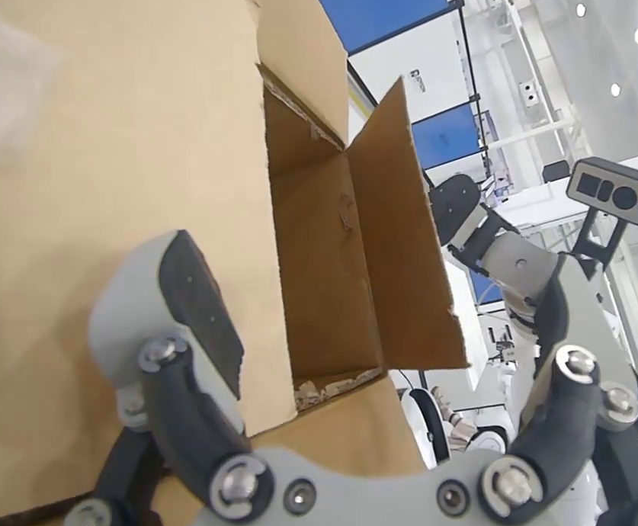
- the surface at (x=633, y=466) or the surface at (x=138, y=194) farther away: surface at (x=138, y=194)
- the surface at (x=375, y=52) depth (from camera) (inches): 118.9
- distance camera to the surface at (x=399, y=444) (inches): 11.6
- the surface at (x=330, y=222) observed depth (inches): 14.9
